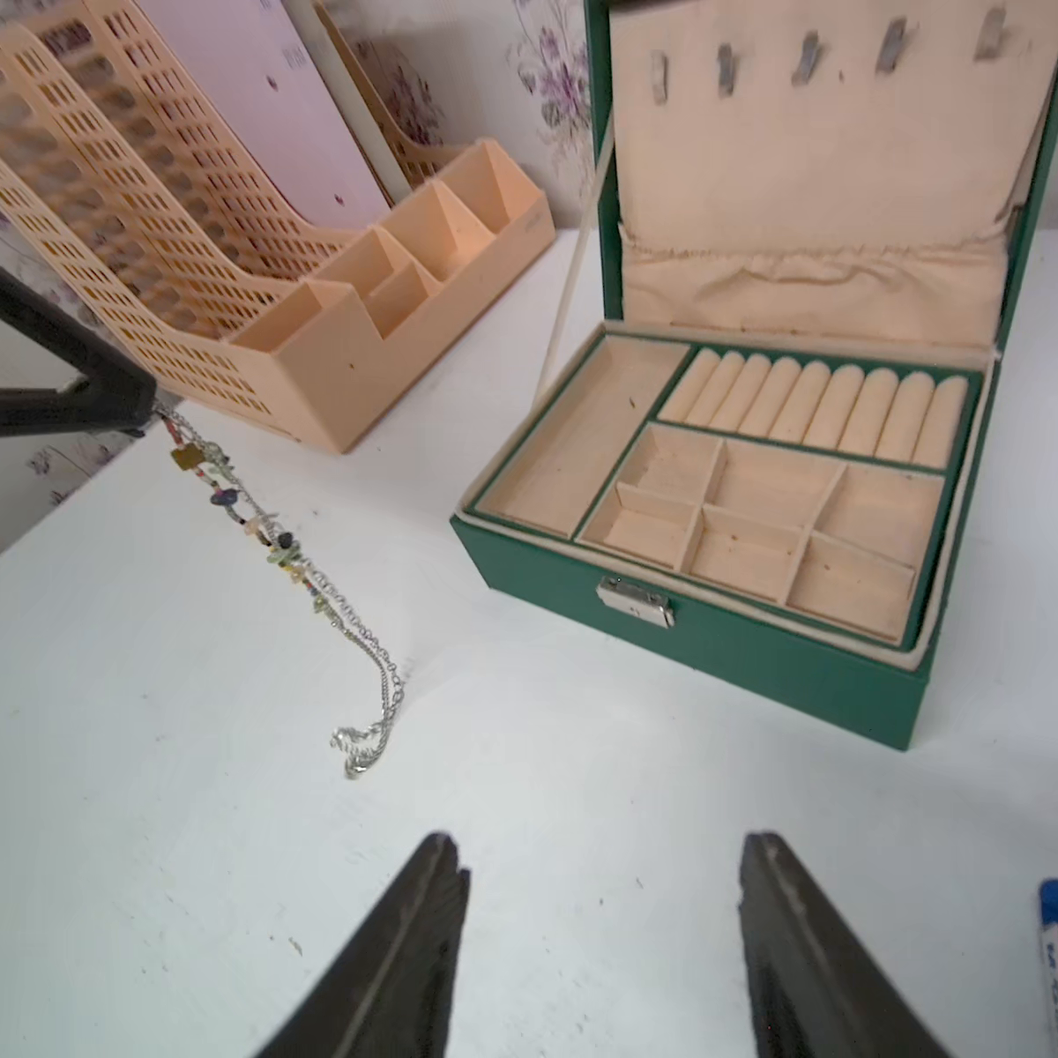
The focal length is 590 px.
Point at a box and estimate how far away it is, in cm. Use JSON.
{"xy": [722, 497], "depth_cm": 29.8}
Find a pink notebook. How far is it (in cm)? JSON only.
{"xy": [234, 41], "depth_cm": 45.3}
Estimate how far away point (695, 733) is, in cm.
27.1
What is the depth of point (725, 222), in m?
0.345
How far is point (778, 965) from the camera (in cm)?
7.2
